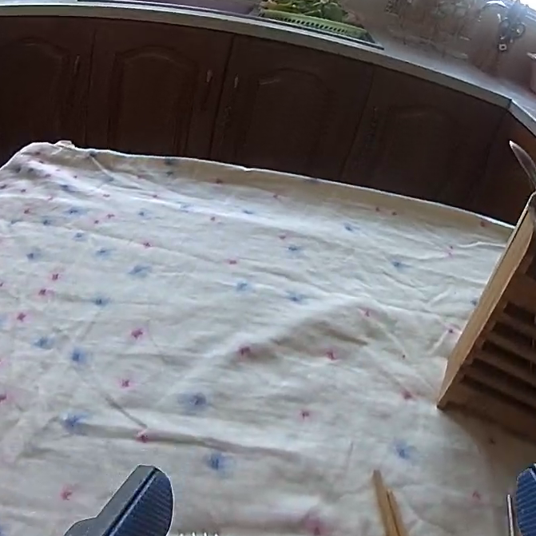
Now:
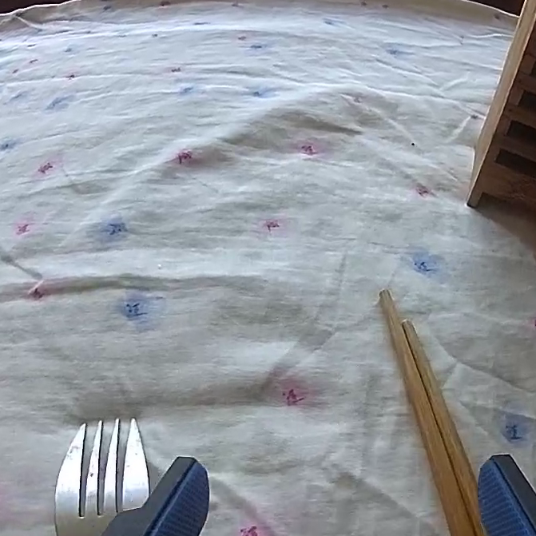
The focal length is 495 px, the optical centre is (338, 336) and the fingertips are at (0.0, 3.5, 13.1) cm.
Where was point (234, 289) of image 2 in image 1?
[281, 459]
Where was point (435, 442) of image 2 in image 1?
out of view
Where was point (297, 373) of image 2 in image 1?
[320, 517]
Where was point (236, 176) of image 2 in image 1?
[281, 371]
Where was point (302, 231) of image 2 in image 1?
[325, 421]
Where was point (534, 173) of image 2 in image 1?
[486, 392]
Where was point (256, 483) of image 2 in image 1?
out of view
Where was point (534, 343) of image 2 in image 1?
[470, 508]
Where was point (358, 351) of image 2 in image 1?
[357, 507]
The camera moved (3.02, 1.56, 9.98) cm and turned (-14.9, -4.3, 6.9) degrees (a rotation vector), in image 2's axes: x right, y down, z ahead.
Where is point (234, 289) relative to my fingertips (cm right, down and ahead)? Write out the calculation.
Same point in image 1: (281, 459)
Lens distortion: small
Without the rotation = (281, 459) rotated by (14.9, 4.3, -6.9) degrees = (327, 331)
Shift in x = 327 − 234 = 93 px
Pixels from centre = 327 − 338 = -11 px
Depth = (focal length × move right − pixels from centre × move ahead) ÷ shift = (495 × 3.02 − (-11) × 9.98) ÷ 93 = (1494.9 − (-109.78)) ÷ 93 = 1604.68 ÷ 93 = 17.3 cm
Right of the camera = (x − centre x) × depth ÷ focal length = (234 − 338) × 17.3 ÷ 495 = -3.6 cm
Down from the camera = (y − centre y) × depth ÷ focal length = (289 − 336) × 17.3 ÷ 495 = -1.6 cm
From the fingertips = (right, down, depth) − fingertips = (-3.6, -1.6, 17.3) − (0.0, 3.5, 13.1) = (-3.6, -5.1, 4.2) cm
Would closing now pinch that exact spot? no
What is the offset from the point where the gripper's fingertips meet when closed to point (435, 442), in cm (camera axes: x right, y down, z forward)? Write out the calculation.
Same point in image 1: out of view, so can't triangulate
Estimated depth ≈ 15.1 cm
Right of the camera ≈ 3.1 cm
Down from the camera ≈ 3.3 cm
From the fingertips = (right, down, depth) − fingertips = (3.1, 3.3, 15.1) − (0.0, 3.5, 13.1) = (3.1, -0.2, 2.0) cm
Would closing now pinch that exact spot? no
